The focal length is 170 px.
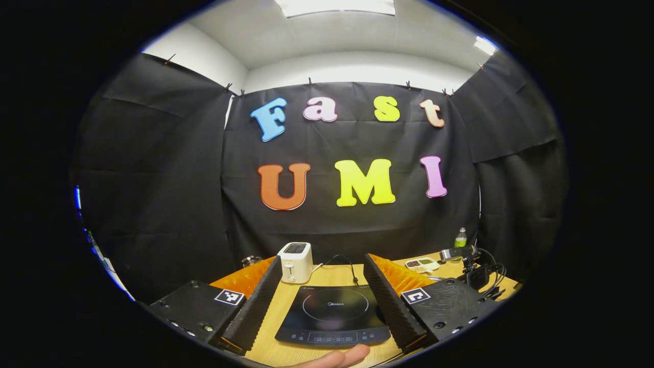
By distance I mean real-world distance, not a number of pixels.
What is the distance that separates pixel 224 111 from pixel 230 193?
67.4 centimetres

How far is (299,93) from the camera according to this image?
0.995m

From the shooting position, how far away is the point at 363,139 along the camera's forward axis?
96.2 centimetres

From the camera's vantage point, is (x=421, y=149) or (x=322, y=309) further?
(x=421, y=149)

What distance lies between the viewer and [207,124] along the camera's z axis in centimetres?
76.2

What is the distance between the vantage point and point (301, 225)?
895mm

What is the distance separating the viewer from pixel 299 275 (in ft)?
1.826

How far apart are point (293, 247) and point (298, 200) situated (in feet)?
1.044

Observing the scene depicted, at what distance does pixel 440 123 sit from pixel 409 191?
684 mm

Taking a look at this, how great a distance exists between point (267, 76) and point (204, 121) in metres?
1.258

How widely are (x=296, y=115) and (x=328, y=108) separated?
0.728 feet

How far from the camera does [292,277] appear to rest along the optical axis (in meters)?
0.553

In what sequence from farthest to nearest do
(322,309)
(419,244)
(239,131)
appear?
(239,131) → (419,244) → (322,309)

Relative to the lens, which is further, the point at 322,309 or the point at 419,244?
the point at 419,244

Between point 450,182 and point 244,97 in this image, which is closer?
point 450,182

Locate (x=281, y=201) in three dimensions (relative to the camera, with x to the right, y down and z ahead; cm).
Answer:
(-25.1, 9.7, 91.4)

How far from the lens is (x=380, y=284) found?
0.094 metres

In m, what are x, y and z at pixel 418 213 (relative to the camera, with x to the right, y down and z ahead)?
(0.552, 0.186, 0.846)

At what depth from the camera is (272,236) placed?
880 millimetres

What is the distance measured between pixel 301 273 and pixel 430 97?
165.7 centimetres

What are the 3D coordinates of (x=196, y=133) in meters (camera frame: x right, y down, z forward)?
(-0.761, -0.357, 0.691)

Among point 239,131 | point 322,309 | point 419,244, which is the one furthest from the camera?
point 239,131

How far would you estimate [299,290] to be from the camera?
476 millimetres
